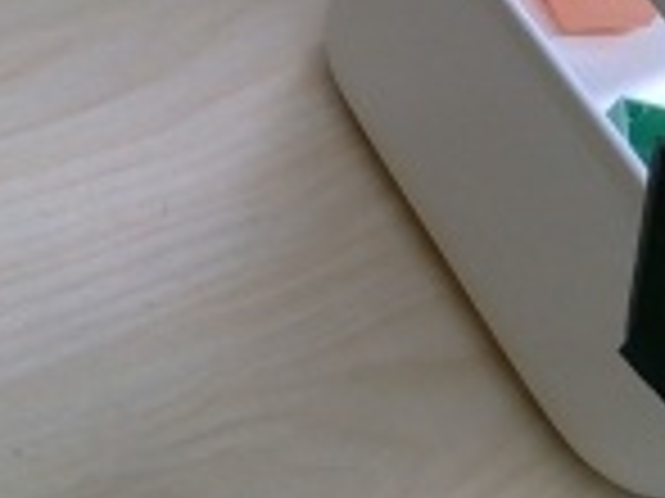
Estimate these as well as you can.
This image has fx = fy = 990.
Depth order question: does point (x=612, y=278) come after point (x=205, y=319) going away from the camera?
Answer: No.
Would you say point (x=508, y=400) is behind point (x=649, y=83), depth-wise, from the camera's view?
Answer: No.
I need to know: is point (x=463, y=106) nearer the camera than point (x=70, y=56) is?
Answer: Yes.
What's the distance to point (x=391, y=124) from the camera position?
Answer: I'd say 256 millimeters.
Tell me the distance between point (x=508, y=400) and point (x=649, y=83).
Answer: Around 123 millimeters, point to point.
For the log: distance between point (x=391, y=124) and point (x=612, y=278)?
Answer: Roughly 75 millimeters.
